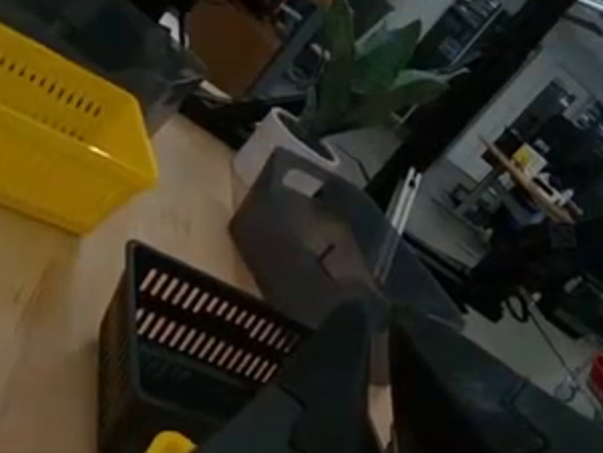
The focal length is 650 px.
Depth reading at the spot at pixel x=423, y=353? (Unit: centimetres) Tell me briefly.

8.4cm or so.

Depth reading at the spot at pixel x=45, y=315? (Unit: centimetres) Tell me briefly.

35.0cm or so.

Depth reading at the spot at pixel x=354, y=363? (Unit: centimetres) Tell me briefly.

8.0cm or so.

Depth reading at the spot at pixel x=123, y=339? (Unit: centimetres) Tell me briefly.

31.9cm or so.

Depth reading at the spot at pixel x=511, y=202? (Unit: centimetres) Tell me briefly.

378.0cm or so.

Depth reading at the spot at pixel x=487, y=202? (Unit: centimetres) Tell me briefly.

382.8cm or so.

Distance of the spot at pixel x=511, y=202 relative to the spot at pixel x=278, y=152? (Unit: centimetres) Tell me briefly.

Roughly 342.2cm.

